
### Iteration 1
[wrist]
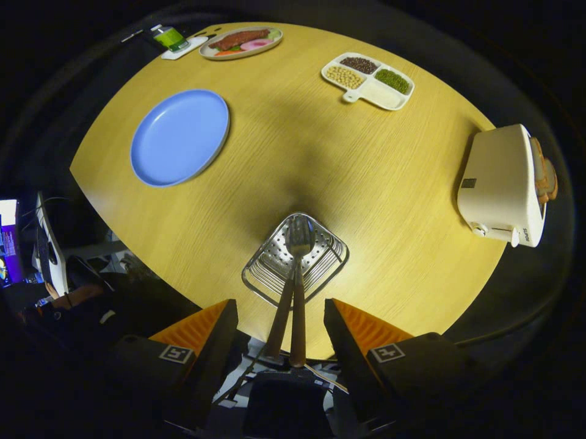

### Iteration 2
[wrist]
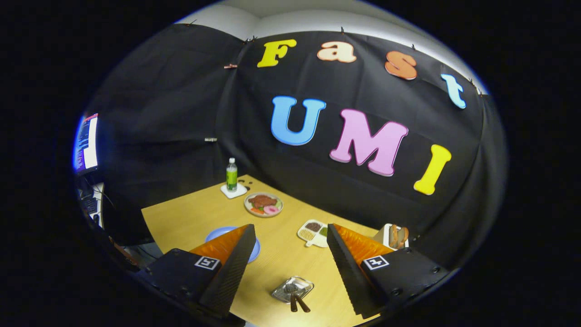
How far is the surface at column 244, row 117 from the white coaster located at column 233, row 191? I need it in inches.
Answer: about 22.2 inches
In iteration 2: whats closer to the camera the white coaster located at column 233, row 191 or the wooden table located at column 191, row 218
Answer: the wooden table
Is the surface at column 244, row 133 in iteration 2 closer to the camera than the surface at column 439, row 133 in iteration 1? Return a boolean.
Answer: false
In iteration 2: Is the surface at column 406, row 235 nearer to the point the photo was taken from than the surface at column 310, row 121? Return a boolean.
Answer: true
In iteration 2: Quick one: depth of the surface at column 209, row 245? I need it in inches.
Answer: about 3.5 inches
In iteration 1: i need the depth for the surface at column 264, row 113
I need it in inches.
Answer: about 11.1 inches
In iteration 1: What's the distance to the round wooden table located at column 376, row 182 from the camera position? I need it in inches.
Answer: about 10.8 inches
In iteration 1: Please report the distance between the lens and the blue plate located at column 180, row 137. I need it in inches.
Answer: about 11.2 inches
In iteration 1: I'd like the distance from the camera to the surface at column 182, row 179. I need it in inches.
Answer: about 11.3 inches
